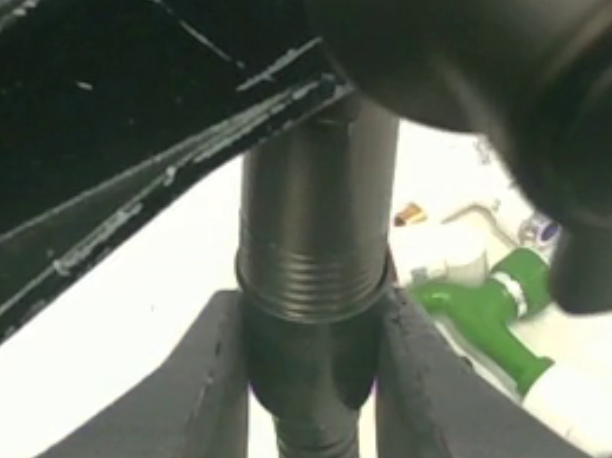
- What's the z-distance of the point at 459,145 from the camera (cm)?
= 66.0
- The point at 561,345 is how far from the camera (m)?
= 0.542
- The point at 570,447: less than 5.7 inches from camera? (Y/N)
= Y
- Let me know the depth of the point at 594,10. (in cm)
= 5.0
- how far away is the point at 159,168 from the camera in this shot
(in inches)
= 3.6
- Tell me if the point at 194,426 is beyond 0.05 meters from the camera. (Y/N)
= Y
